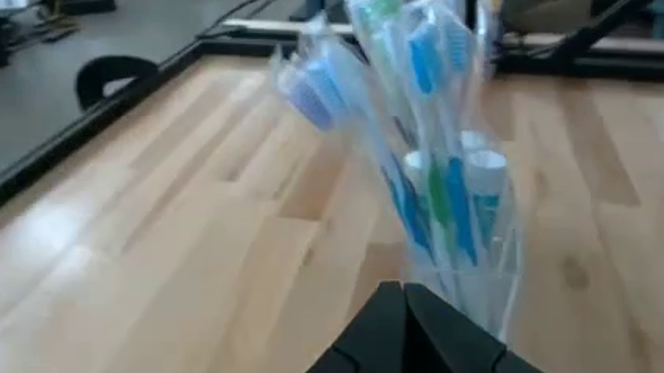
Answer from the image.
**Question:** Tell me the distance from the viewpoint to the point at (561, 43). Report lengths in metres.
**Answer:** roughly 0.674 metres

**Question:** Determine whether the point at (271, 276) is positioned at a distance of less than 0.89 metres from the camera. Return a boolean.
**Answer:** true

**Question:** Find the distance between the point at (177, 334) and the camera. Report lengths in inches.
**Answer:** roughly 12.9 inches

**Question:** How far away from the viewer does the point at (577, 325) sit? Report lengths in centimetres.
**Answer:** roughly 31.6 centimetres

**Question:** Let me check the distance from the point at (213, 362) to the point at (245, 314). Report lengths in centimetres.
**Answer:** roughly 4.3 centimetres

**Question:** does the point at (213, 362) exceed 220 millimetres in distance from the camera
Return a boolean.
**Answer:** true

